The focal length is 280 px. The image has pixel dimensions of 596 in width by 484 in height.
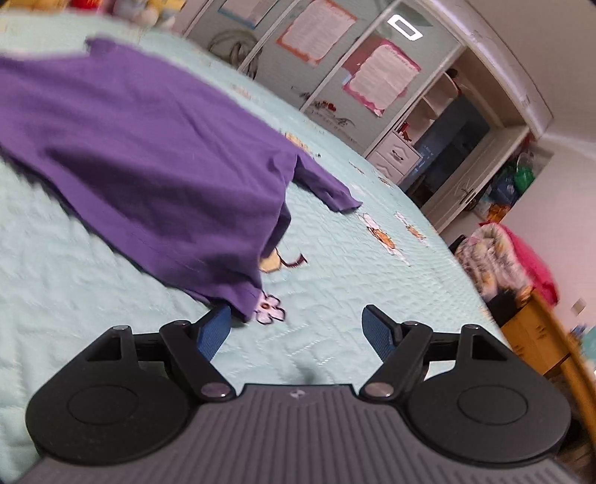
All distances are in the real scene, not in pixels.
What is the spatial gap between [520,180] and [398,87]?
1575 mm

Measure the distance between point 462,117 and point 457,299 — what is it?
3.552 m

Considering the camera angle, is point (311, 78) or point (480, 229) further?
point (311, 78)

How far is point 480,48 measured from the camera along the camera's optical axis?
1.693 metres

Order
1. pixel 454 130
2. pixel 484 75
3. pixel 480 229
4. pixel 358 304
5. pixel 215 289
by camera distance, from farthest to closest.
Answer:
pixel 454 130 > pixel 484 75 > pixel 480 229 > pixel 358 304 > pixel 215 289

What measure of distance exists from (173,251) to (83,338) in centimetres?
8.0

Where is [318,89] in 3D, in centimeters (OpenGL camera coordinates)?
(17.0, 132.7, -213.1)

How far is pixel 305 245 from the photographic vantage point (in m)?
0.287

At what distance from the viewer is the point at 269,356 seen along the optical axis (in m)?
0.150

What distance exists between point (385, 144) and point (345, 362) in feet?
8.059

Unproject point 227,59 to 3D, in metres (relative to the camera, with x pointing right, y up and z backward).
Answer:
(-0.636, 1.632, -2.021)

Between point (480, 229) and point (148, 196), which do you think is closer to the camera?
point (148, 196)

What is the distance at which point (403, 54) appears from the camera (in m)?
1.888

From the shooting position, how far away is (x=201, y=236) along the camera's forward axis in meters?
0.173

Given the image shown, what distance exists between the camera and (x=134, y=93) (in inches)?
11.05

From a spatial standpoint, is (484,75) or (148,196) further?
(484,75)

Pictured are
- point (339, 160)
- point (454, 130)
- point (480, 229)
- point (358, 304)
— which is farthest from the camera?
point (454, 130)

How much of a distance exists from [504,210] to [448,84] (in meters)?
1.377

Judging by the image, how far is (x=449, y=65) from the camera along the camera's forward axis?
186.2 cm

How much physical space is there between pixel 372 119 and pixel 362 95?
9.19 inches

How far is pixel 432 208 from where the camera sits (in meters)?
3.065

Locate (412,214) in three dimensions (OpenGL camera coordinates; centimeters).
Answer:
(49.8, 12.2, -113.3)

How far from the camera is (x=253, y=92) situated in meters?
0.938
